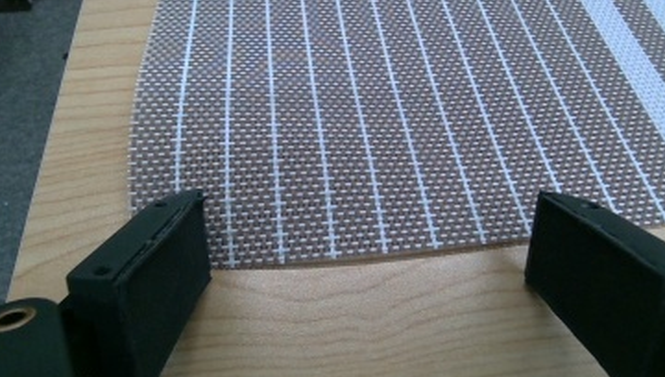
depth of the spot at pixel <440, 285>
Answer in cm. 9.9 cm
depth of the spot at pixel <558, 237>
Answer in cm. 7.9 cm
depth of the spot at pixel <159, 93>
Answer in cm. 12.6 cm
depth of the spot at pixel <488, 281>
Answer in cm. 9.9 cm
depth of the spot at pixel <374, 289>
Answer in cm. 9.8 cm
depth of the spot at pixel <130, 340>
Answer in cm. 6.1 cm
